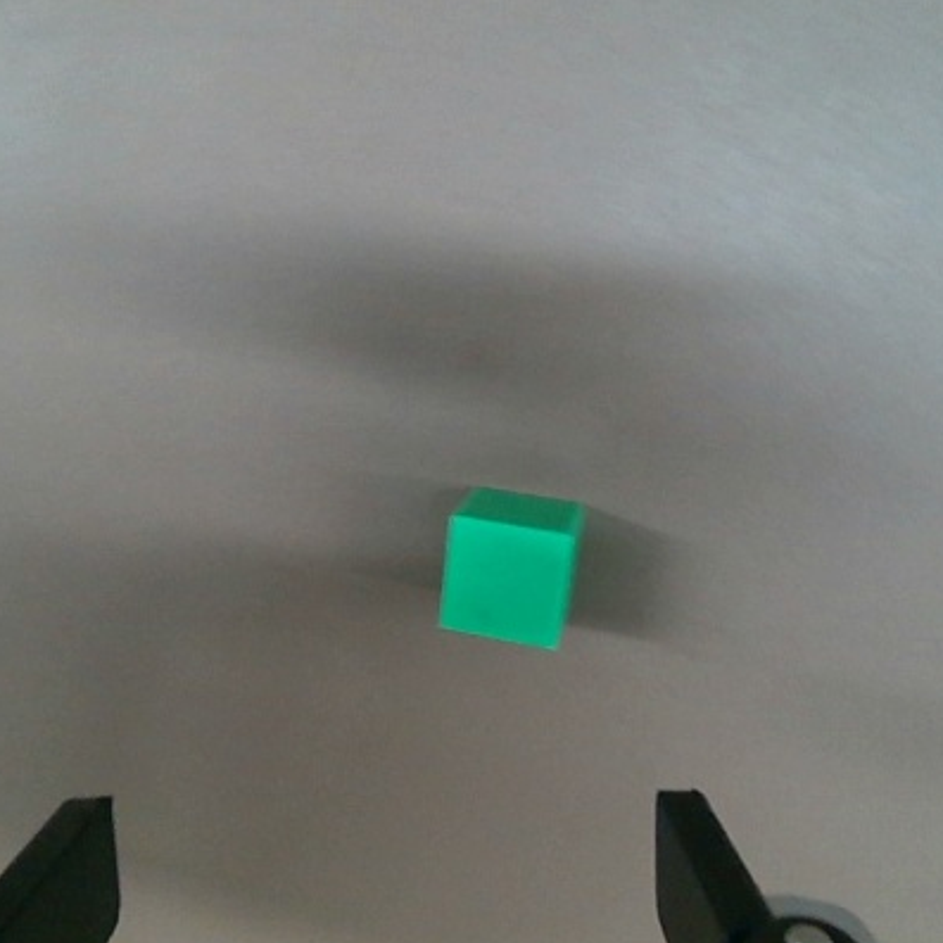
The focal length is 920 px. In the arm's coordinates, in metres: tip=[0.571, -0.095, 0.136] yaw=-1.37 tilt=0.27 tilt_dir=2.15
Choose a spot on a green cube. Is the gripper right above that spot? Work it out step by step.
Green cube: pixel (514, 542)
Going straight down, the gripper lands at: (499, 605)
Offset right in the image ≈ 0.004 m
Offset up in the image ≈ 0.019 m
Image right, in the arm's axes = (cos(yaw), sin(yaw)) = (cos(-1.37), sin(-1.37)) = (0.199, -0.980)
Image up, in the arm's axes = (-sin(yaw), cos(yaw)) = (0.980, 0.199)
Move = offset right * image right + offset up * image up = 0.004 * (0.199, -0.980) + 0.019 * (0.980, 0.199) = (0.019, 0.000) m
Target = tip + move = (0.571, -0.095) + (0.019, 0.000) = (0.590, -0.095) m
Length of the move = sqrt(0.019^2 + 0.000^2) = 0.019 m
Lined up (within 0.02 m)? 0.019 < 0.02, so yes
